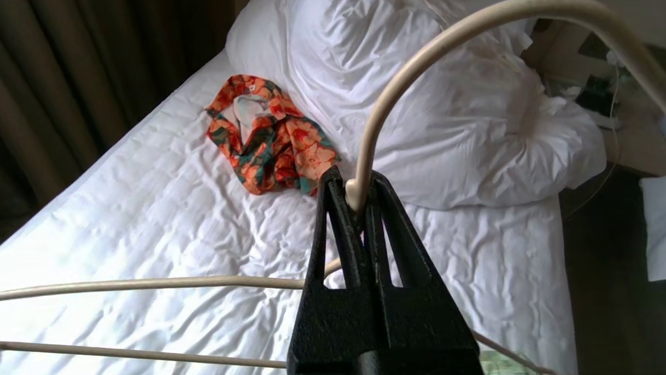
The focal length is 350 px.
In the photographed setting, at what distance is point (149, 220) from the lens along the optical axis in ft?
2.55

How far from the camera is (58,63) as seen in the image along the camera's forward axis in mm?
1323

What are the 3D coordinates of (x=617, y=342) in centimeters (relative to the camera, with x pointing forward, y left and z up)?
(140.7, -114.6, -62.5)

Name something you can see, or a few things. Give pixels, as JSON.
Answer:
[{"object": "cream hanger", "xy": [141, 282]}]

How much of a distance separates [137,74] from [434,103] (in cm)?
145.7

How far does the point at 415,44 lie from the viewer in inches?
31.29

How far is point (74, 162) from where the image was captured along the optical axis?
4.870 feet

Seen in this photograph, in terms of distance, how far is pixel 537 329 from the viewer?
0.72 metres

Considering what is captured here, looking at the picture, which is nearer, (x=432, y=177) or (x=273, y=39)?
(x=432, y=177)

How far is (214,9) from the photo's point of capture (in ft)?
5.92

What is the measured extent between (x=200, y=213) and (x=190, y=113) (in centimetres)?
36.7

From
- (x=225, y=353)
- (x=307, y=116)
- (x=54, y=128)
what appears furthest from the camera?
(x=54, y=128)

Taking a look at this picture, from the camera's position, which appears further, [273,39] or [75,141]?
[75,141]

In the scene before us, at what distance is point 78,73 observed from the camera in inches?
53.72

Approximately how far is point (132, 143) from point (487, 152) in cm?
90.1

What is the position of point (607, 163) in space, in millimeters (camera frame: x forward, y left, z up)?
(1279, -998, 85)

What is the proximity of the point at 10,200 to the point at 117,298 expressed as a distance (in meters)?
1.30

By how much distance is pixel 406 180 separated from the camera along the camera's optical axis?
2.822 ft
